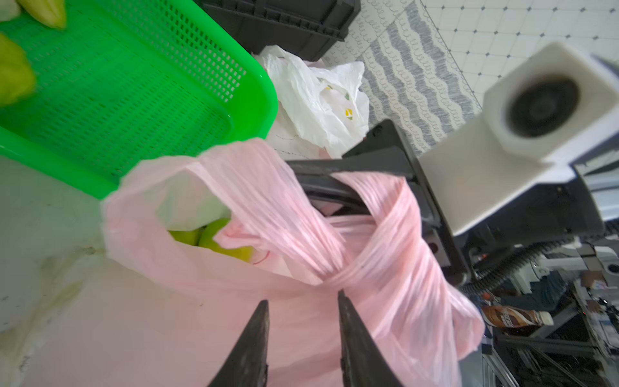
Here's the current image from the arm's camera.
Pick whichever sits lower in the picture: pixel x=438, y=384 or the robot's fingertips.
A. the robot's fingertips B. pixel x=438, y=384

B

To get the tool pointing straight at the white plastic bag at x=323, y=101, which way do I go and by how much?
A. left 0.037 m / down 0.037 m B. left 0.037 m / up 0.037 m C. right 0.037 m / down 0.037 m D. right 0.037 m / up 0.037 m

D

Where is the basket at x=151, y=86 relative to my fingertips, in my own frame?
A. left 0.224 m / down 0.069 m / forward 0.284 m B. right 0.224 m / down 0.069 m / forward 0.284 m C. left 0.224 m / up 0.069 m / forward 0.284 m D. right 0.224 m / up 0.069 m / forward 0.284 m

C

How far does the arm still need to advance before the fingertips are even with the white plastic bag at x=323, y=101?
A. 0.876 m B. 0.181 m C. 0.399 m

C

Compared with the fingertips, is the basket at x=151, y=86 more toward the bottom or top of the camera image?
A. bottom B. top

B

